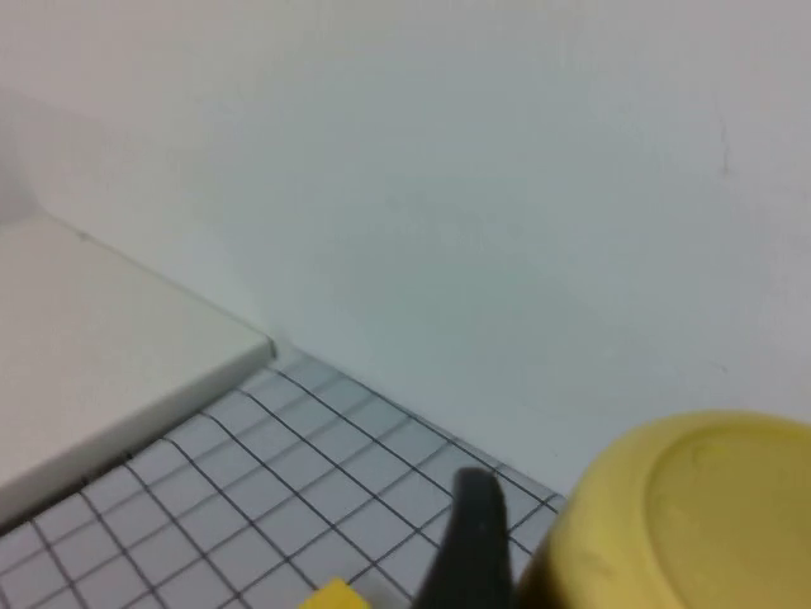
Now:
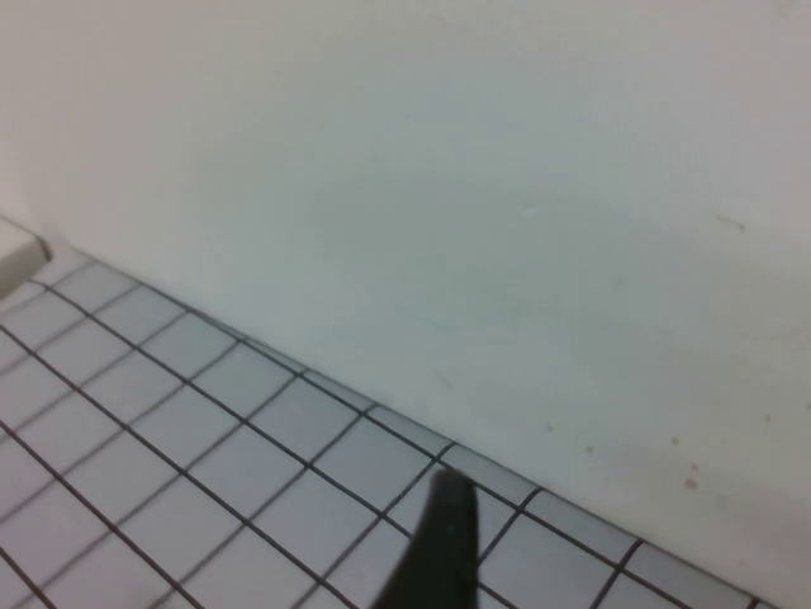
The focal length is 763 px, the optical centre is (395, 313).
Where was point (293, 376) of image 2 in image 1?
[447, 443]
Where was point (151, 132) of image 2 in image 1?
[372, 280]
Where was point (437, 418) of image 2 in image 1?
[547, 477]
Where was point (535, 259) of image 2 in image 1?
[609, 374]
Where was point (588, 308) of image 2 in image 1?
[640, 406]
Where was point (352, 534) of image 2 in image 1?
hidden
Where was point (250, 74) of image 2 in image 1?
[444, 256]
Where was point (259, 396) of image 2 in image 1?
[425, 455]
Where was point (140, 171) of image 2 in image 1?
[358, 302]
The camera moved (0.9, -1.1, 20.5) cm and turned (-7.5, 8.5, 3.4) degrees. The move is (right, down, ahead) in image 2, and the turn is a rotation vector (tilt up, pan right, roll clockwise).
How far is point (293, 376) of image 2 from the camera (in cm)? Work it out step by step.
Same point in image 1: (447, 443)
Lens distortion: small
Corrected for the turn = (447, 443) rotated by (7.5, -8.5, -3.4) degrees = (338, 342)
Parallax in x = 338 - 293 = 45 px
Pixels from centre = 338 - 395 = -57 px
Depth = (focal length · move right - pixels from centre · move ahead) / parallax = (763 · 0.9 - (-57) · 20.5) / 45 = (686.7 - (-1168.5)) / 45 = 1855.2 / 45 = 41.2 cm
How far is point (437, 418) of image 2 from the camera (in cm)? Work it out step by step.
Same point in image 1: (547, 477)
Lens distortion: small
Corrected for the turn = (547, 477) rotated by (7.5, -8.5, -3.4) degrees = (436, 367)
Parallax in y = 367 - 418 = -51 px
Pixels from centre = 367 - 313 = 54 px
Depth = (focal length · move down - pixels from centre · move ahead) / parallax = (763 · (-1.1) - 54 · 20.5) / (-51) = (-839.3 - 1107) / (-51) = -1946.3 / (-51) = 38.2 cm
